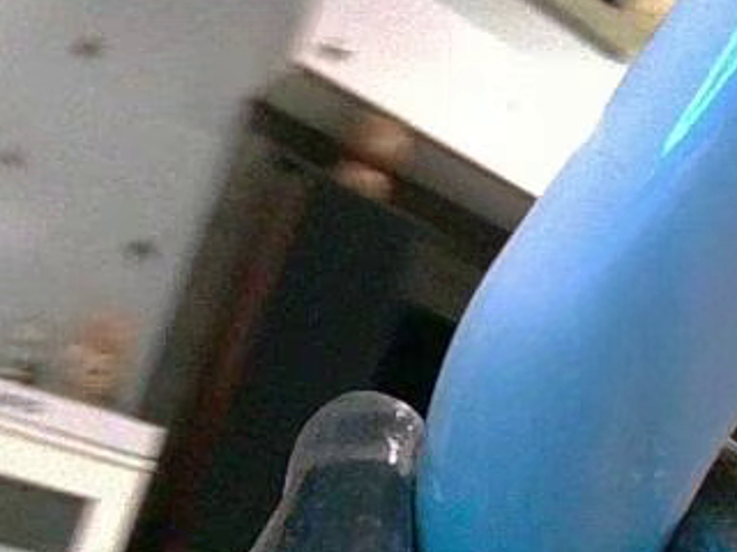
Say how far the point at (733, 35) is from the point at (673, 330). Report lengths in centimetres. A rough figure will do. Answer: Looks like 2 centimetres.
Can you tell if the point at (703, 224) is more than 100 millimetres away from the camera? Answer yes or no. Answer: No
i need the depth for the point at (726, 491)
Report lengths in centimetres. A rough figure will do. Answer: Around 7 centimetres.
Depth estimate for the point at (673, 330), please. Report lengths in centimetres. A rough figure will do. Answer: 6 centimetres from the camera.
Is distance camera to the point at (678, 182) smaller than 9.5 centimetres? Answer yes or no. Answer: Yes
